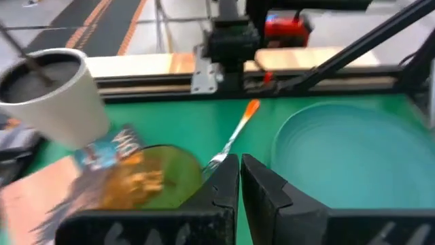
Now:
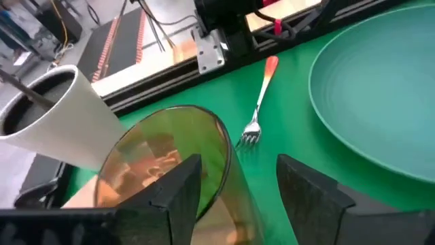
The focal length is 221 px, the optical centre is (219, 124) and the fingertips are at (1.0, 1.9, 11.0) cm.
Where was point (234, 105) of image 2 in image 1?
[212, 131]
